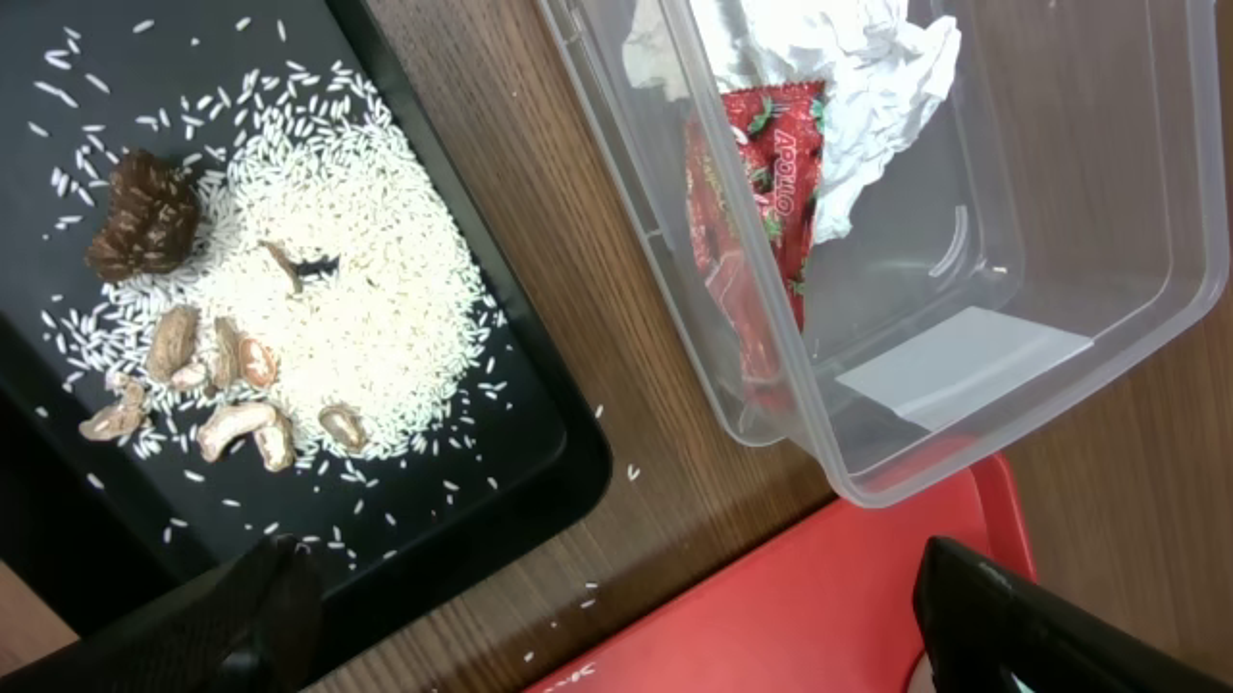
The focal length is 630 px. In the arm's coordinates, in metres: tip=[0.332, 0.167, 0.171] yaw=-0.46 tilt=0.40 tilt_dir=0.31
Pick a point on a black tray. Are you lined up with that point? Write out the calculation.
Black tray: pixel (83, 547)
Where the gripper would land: (493, 353)
Gap right in the picture ~ -0.150 m
Gap up in the picture ~ -0.063 m
Picture right, in the arm's axes = (cos(yaw), sin(yaw)) = (cos(-0.46), sin(-0.46)) = (0.896, -0.444)
Picture up, in the arm's axes = (-sin(yaw), cos(yaw)) = (0.444, 0.896)
Move = gap right * picture right + gap up * picture up = -0.150 * (0.896, -0.444) + (-0.063) * (0.444, 0.896) = (-0.162, 0.010) m
Goal = tip + move = (0.332, 0.167) + (-0.162, 0.010) = (0.170, 0.177) m
Distance to move = sqrt((-0.162)**2 + 0.010**2) = 0.162 m
Lined up (within 0.02 m)? 0.162 >= 0.02, so no
